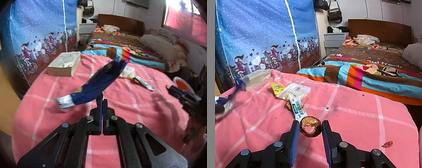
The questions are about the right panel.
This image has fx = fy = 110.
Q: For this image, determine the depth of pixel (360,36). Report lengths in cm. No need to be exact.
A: It's roughly 192 centimetres from the lens.
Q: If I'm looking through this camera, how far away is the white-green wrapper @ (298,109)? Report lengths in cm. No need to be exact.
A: It's roughly 20 centimetres from the lens.
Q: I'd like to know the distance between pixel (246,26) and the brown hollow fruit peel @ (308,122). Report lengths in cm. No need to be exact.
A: My estimate is 88 centimetres.
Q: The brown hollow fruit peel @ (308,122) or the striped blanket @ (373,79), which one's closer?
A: Going with the brown hollow fruit peel.
